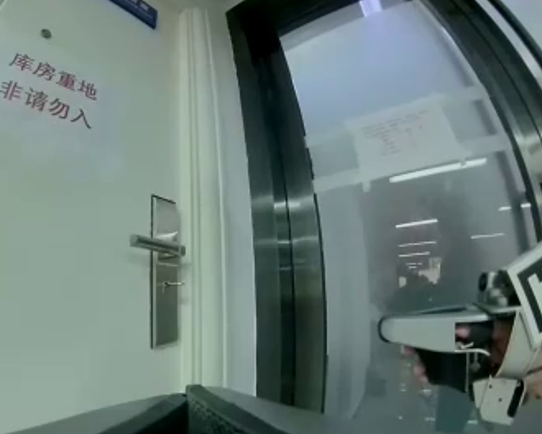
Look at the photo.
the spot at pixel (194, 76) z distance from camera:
29.7 in
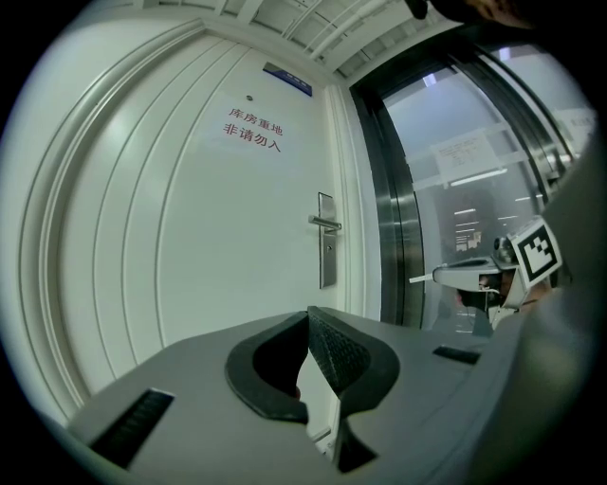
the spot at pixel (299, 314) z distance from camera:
3.8 in
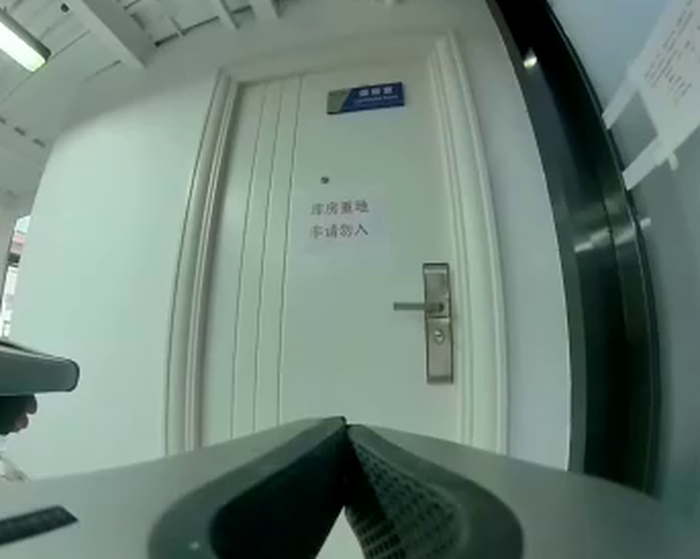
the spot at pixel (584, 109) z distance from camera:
28.8 in
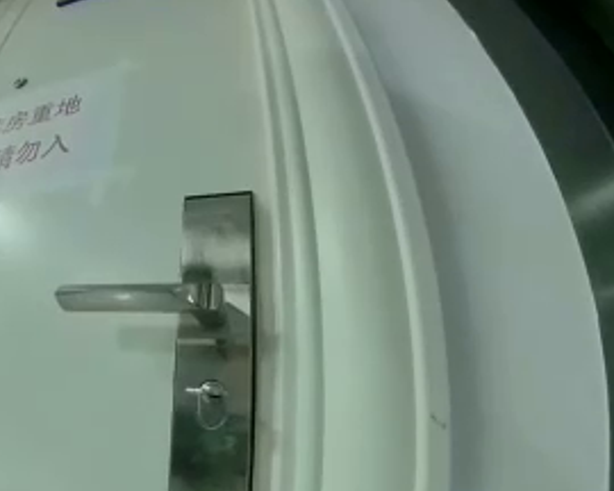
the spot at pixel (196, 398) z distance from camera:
9.9 in
